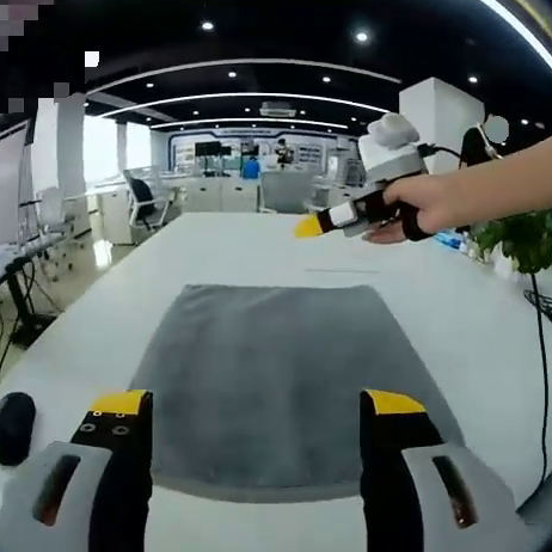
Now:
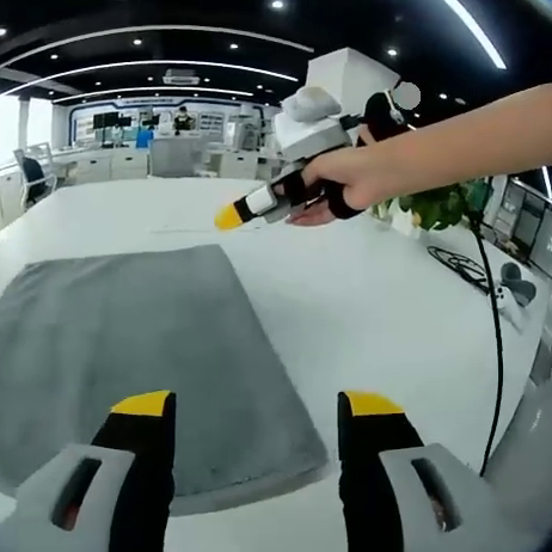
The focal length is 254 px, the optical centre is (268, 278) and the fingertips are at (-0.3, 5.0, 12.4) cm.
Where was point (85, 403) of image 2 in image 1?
[293, 412]
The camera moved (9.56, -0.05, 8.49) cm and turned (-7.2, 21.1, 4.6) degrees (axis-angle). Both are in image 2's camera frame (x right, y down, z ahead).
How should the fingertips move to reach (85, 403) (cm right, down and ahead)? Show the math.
In image 1: (293, 412)
Lens distortion: too large to triangulate
Estimated depth ~ 15.1 cm
Right of the camera ~ -15.2 cm
Down from the camera ~ 10.4 cm
From the fingertips = (right, down, depth) - fingertips = (-15.2, 10.4, 15.1) - (-0.3, 5.0, 12.4) = (-14.9, 5.4, 2.7) cm
Would closing now pinch that exact spot? no
